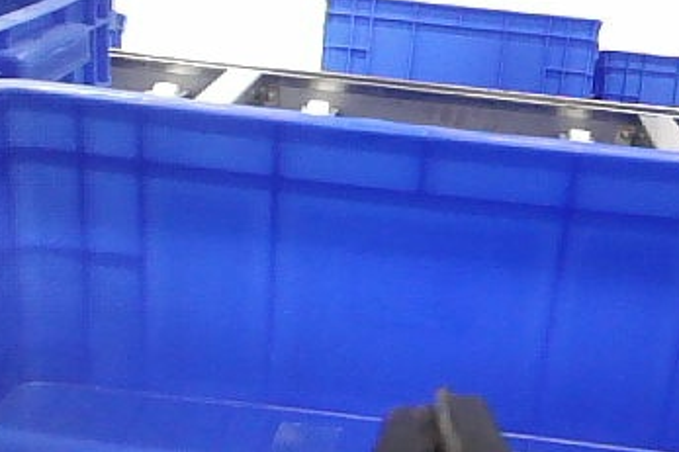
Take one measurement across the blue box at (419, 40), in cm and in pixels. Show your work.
True span ~ 42.4 cm
Edges: (325, 31), (596, 59)
Apparent span = sqrt((596 - 325)**2 + (59 - 31)**2) = 272 px
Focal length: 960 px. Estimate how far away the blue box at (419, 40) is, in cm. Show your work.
Depth = focal length * true span / apparent span = 960 * 42.4 / 272 = 149.6 cm
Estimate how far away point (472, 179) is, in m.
0.449
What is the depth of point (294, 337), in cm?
48.7
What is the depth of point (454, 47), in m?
1.503
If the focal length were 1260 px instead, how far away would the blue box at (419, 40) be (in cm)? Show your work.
Depth = focal length * true span / apparent span = 1260 * 42.4 / 272 = 196.4 cm
